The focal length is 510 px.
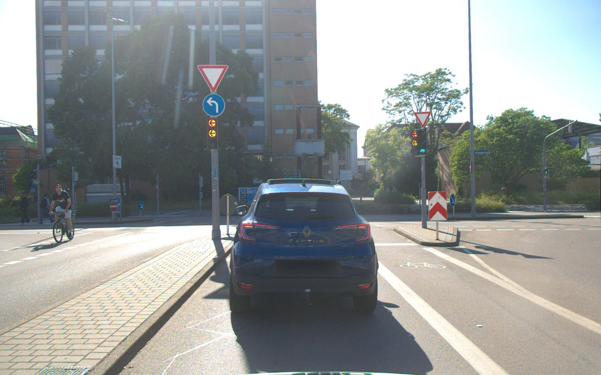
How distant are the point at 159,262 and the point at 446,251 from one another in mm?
6638

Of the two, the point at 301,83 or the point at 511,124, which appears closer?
the point at 511,124

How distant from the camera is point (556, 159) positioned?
41451mm

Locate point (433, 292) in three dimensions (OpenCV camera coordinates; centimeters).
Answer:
(187, 151, 737)

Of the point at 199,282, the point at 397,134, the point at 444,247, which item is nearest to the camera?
the point at 199,282

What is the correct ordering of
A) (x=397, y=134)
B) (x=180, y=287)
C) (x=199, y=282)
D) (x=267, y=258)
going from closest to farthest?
1. (x=267, y=258)
2. (x=180, y=287)
3. (x=199, y=282)
4. (x=397, y=134)

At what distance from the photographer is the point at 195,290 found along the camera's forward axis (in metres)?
7.25

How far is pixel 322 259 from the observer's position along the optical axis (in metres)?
5.64

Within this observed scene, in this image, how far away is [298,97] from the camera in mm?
79699

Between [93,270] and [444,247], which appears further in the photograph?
[444,247]

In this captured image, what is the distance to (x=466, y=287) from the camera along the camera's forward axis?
7.81 m

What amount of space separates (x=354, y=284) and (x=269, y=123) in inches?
2940

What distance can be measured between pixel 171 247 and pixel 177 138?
38.9 m

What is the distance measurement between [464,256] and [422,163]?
2822 centimetres

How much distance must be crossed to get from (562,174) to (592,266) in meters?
43.9

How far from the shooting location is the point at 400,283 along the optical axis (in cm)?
804

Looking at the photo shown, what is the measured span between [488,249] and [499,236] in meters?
3.19

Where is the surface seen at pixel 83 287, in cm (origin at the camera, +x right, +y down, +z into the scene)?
(-348, 154, 792)

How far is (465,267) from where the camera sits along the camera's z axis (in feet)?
31.8

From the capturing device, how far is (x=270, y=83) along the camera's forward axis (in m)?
79.7

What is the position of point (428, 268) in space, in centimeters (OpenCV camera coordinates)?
(232, 152, 954)

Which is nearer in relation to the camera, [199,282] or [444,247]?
[199,282]

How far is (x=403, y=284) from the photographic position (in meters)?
8.00
